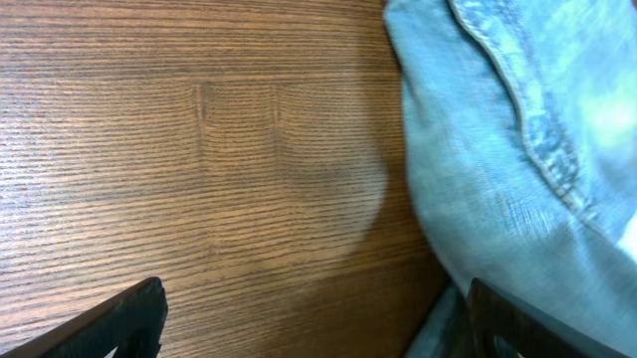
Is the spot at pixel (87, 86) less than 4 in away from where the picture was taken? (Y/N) N
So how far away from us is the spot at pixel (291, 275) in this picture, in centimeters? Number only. 16.5
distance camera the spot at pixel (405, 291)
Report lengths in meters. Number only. 0.191
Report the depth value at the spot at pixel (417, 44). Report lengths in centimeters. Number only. 18.3
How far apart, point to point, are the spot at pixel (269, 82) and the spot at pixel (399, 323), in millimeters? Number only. 155
